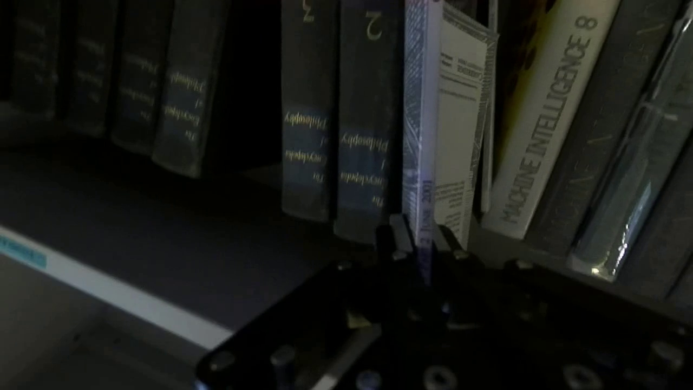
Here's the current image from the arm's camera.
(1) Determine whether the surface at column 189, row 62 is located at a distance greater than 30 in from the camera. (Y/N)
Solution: N
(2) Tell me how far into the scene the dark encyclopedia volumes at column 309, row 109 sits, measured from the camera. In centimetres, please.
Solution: 27.6 cm
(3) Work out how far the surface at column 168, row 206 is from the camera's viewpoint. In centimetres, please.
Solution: 39.0 cm
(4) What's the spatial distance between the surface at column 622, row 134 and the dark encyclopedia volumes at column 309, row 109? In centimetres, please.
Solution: 25.2 cm
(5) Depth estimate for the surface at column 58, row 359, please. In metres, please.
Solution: 0.708 m
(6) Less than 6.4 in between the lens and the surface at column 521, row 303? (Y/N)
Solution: Y
